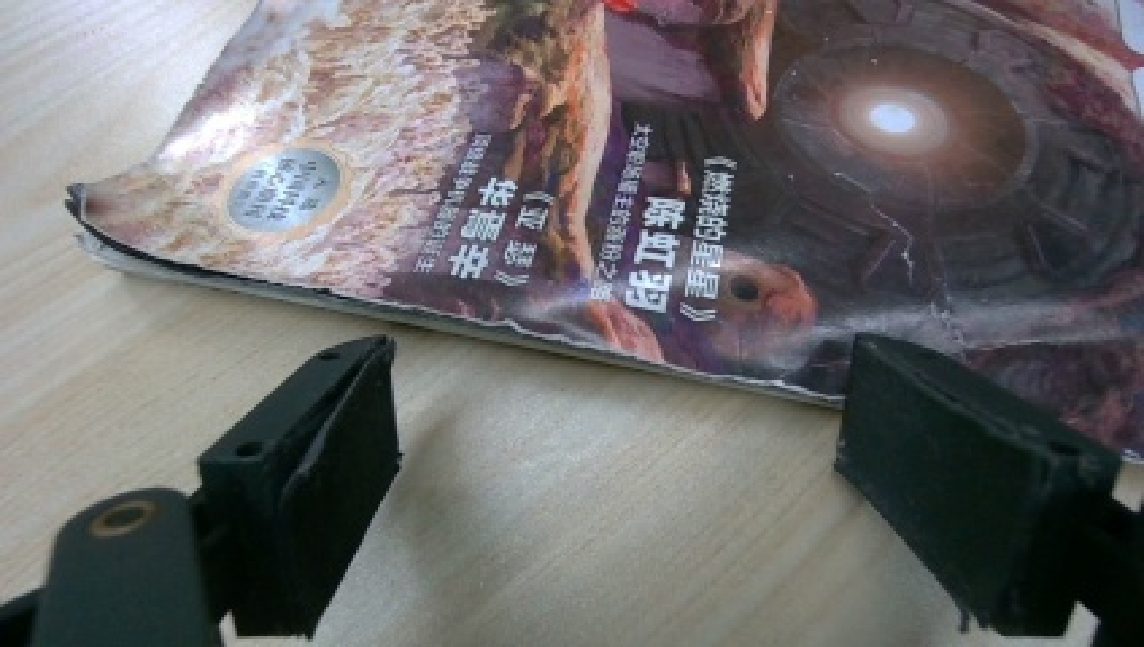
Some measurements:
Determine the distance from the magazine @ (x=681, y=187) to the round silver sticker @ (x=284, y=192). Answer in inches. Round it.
3
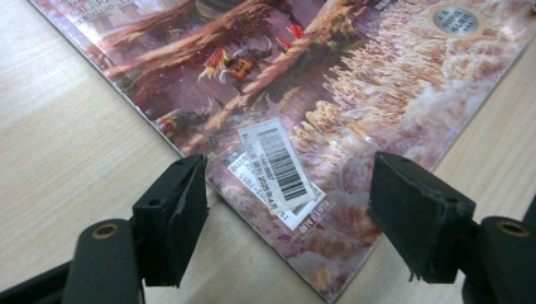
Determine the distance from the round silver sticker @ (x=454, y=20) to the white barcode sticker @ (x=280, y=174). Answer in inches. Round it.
6
